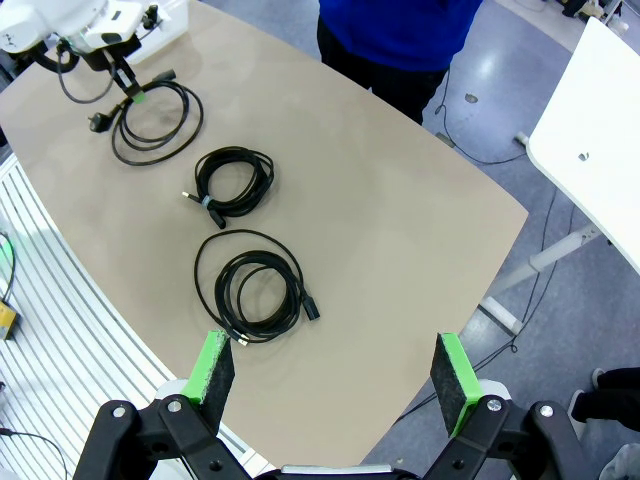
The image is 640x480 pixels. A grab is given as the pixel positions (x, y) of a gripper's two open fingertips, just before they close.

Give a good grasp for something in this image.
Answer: [[275, 292], [308, 280]]

